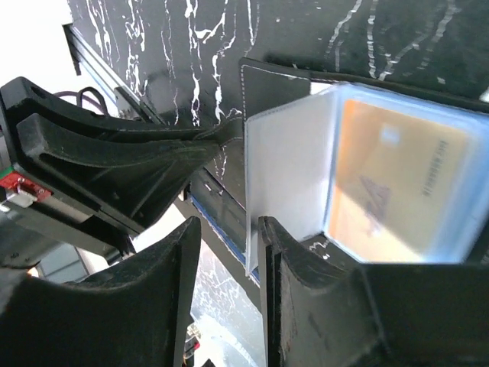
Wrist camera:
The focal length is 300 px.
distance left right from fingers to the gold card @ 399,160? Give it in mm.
76 millimeters right
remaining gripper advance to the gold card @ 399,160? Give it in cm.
0.9 centimeters
